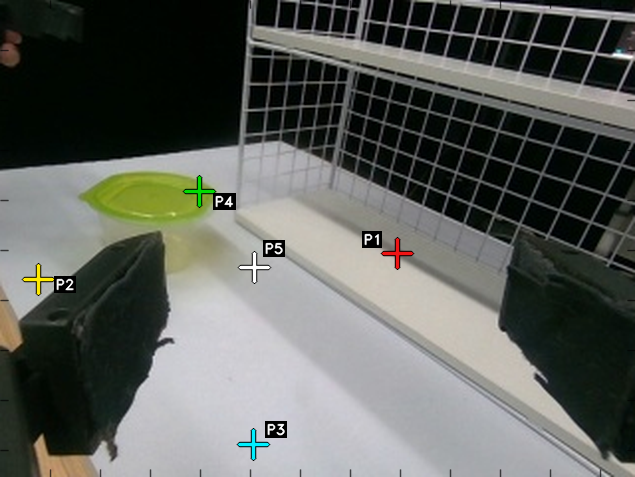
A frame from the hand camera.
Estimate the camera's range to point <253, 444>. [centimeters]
24.4 cm
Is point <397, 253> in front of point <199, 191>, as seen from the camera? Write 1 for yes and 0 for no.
0
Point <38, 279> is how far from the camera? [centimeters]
33.6 cm
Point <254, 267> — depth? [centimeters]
40.5 cm
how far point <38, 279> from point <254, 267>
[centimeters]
18.1 cm
